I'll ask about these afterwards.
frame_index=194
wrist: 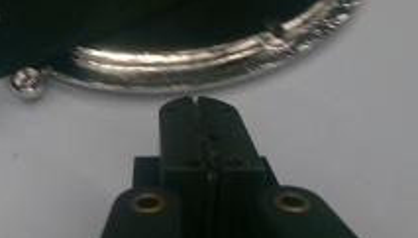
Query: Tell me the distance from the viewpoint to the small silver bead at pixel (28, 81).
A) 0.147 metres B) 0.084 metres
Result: A
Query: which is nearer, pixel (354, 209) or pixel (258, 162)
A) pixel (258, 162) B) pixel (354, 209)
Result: A
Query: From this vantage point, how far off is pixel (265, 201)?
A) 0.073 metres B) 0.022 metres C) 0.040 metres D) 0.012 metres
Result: A
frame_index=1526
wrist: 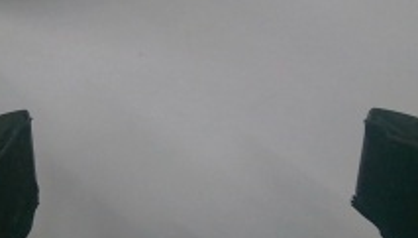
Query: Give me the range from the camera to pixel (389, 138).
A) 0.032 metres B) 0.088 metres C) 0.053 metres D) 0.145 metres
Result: B
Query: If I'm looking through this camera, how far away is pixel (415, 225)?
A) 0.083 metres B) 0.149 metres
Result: A
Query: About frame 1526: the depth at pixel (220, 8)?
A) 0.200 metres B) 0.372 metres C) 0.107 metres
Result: A
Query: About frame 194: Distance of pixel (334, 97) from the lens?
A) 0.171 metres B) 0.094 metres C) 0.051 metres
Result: A
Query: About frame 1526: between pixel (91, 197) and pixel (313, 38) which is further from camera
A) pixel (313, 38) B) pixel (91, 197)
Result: A
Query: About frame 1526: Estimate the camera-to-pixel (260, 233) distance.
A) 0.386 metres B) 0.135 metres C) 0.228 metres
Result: B
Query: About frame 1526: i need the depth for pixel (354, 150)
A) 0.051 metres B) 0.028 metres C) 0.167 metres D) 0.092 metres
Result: C
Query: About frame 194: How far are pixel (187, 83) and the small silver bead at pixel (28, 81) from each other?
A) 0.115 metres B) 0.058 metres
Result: B
